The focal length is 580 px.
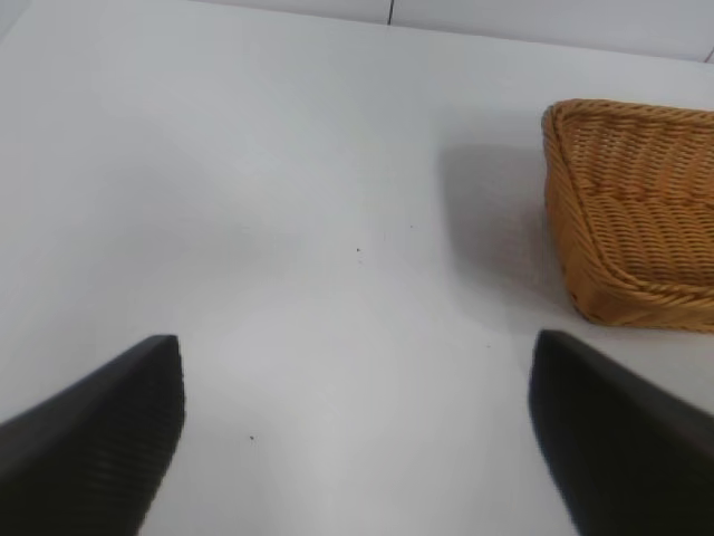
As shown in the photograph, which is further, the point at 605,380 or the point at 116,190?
the point at 116,190

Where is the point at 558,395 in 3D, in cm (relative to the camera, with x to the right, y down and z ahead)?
(3.7, 2.7, 11.1)

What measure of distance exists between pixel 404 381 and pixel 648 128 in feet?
0.968

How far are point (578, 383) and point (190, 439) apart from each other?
0.313 metres

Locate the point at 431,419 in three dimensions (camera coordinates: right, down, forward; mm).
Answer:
(45, 111, 388)

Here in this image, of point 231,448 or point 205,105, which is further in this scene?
point 205,105

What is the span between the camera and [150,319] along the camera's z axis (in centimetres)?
40.7

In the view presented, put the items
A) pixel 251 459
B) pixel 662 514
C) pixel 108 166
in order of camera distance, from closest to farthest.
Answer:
pixel 662 514, pixel 251 459, pixel 108 166

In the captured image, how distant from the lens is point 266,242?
0.458 m

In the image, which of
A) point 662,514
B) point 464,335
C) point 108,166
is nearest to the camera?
point 662,514

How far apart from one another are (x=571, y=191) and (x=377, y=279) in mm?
156

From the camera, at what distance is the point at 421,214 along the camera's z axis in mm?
497

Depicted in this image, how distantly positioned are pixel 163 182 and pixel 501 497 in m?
0.351

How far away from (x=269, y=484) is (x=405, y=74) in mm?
438

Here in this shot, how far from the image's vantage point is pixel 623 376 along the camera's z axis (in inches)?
3.87

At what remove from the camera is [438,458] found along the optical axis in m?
0.374

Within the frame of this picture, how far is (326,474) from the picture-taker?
362mm

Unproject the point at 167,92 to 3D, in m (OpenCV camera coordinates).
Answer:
(-0.188, -0.153, 0.556)

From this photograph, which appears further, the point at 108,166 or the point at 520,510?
the point at 108,166

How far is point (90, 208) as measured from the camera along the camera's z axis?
45.9cm

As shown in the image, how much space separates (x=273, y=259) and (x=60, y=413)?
36.5cm

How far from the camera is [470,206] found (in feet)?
1.669

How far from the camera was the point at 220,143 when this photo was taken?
1.714 ft
